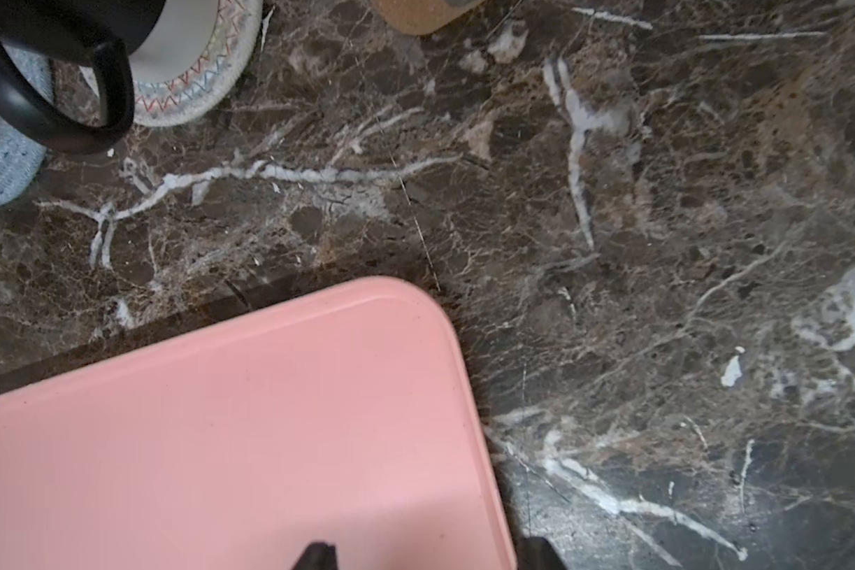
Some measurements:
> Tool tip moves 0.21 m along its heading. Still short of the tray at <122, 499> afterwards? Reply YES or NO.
NO.
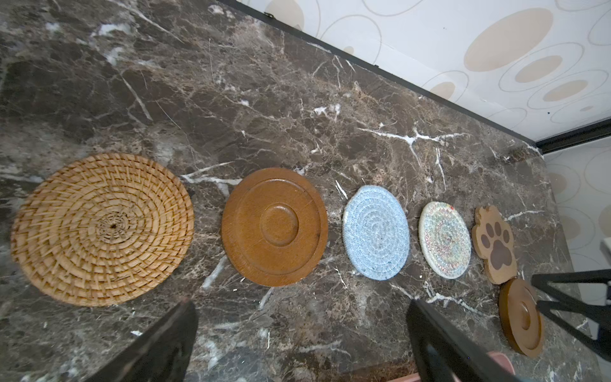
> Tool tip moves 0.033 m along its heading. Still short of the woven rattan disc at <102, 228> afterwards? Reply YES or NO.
YES.
